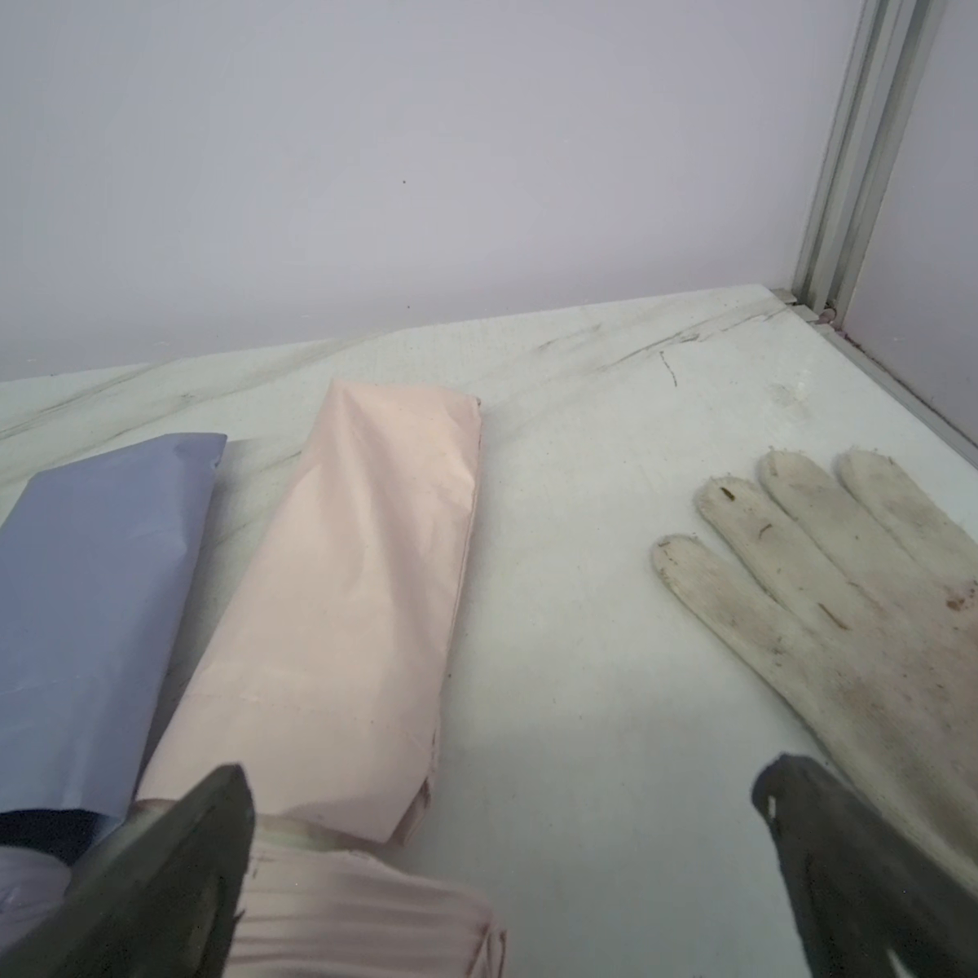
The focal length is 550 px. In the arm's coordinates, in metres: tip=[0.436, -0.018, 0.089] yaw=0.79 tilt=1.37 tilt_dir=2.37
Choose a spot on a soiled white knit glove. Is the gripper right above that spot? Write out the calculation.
Soiled white knit glove: pixel (963, 676)
Where the gripper would land: (525, 935)
Gap right in the image: about 0.142 m
Gap up in the image: about 0.059 m
Image right, in the arm's axes = (cos(yaw), sin(yaw)) = (cos(0.79), sin(0.79)) = (0.704, 0.710)
Image up, in the arm's axes = (-sin(yaw), cos(yaw)) = (-0.710, 0.704)
Move = gap right * image right + gap up * image up = 0.142 * (0.704, 0.710) + 0.059 * (-0.710, 0.704) = (0.058, 0.142) m
Goal = tip + move = (0.436, -0.018) + (0.058, 0.142) = (0.494, 0.124) m
Length of the move = sqrt(0.058^2 + 0.142^2) = 0.153 m
Lined up (within 0.02 m)? 0.153 >= 0.02, so no
